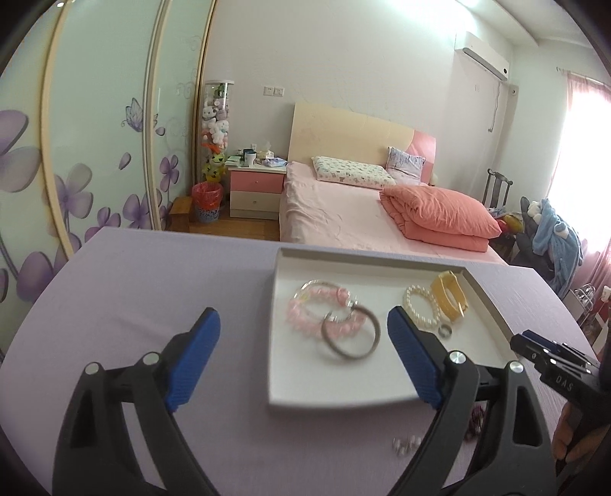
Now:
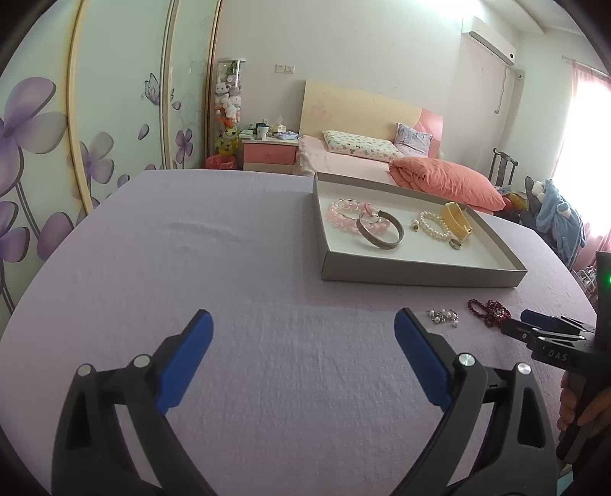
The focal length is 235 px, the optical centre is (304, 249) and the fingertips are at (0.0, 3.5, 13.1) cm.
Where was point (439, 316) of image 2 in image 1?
[406, 445]
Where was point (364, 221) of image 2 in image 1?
[333, 321]
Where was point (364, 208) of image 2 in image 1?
[335, 297]
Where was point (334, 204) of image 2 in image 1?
[298, 295]
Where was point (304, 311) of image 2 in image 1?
[246, 454]
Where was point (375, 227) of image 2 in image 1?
[344, 330]
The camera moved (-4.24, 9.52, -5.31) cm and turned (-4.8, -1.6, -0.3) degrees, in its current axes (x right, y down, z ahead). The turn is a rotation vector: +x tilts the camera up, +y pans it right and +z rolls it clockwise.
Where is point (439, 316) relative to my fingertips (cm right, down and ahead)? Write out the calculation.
Same point in image 1: (406, 445)
Lens distortion: too large to triangulate
Depth by eye ≈ 20.1 cm
Right of the camera ≈ 13.5 cm
Down from the camera ≈ 6.7 cm
From the fingertips = (right, down, depth) - fingertips = (13.5, 6.7, 20.1) - (0.0, 3.5, 13.1) = (13.5, 3.2, 7.0) cm
Is that point where the fingertips would close? no
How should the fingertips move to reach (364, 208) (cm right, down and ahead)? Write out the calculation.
Same point in image 1: (335, 297)
Lens distortion: small
Without the rotation = (335, 297) rotated by (4.8, 1.6, 0.3) degrees = (341, 277)
Shift in y = 277 - 208 = 69 px
Pixels from centre = 277 - 249 = 28 px
Depth = (focal length * move down - pixels from centre * move ahead) / shift = (235 * 9.52 - 28 * (-5.31)) / 69 = (2237.2 - (-148.68)) / 69 = 2385.88 / 69 = 34.6 cm
Right of the camera ≈ 9.0 cm
Down from the camera ≈ -6.1 cm
From the fingertips = (right, down, depth) - fingertips = (9.0, -6.1, 34.6) - (0.0, 3.5, 13.1) = (9.0, -9.6, 21.5) cm
Is that point where the fingertips would close? no
